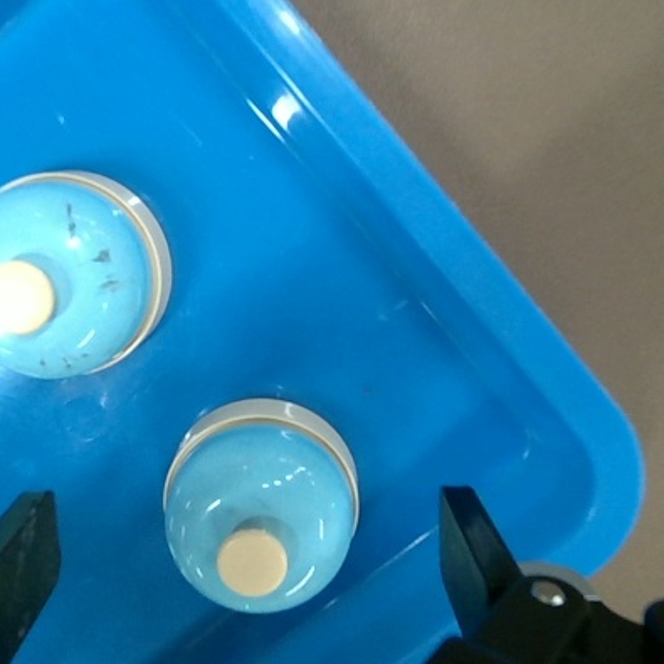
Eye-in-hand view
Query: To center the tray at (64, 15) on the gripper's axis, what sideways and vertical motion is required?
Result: left: 5.8 cm, then up: 13.1 cm
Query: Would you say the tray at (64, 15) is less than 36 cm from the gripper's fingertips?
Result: yes
